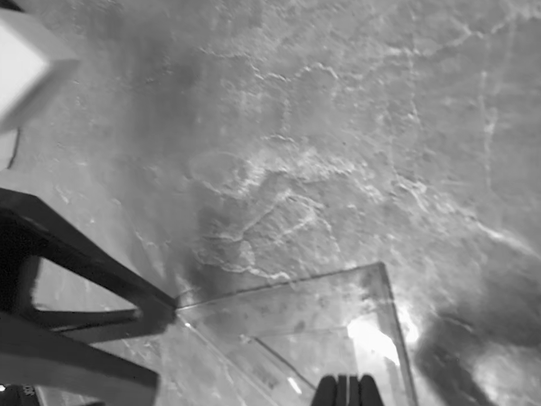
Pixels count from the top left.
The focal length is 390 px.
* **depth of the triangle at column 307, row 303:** 0.137 m
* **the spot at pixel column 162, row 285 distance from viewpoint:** 0.214 m
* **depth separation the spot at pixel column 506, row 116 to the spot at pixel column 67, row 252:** 0.091 m
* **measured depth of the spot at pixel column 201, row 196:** 0.185 m
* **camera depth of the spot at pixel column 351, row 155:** 0.119 m
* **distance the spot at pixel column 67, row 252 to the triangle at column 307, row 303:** 0.101 m
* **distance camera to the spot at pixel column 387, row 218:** 0.110 m
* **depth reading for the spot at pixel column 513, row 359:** 0.086 m
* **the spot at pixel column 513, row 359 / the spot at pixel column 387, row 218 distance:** 0.045 m
